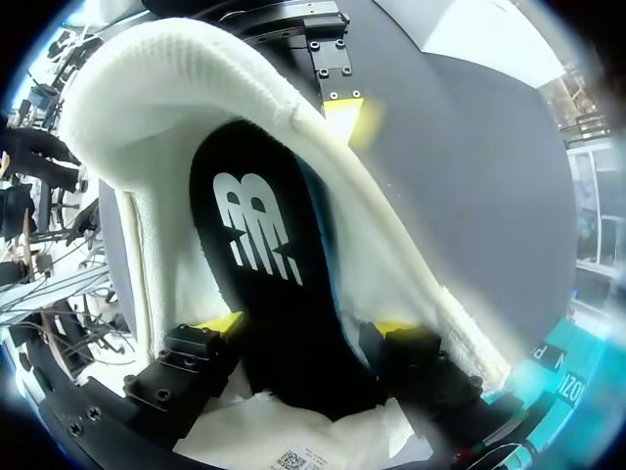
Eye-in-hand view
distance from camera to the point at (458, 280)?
125 millimeters
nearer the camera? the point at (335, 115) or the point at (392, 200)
the point at (335, 115)
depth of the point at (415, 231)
123 millimeters
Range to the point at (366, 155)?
121 millimeters
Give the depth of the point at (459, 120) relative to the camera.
113 millimeters
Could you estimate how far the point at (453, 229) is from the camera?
122 millimeters
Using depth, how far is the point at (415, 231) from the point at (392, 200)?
26 millimeters
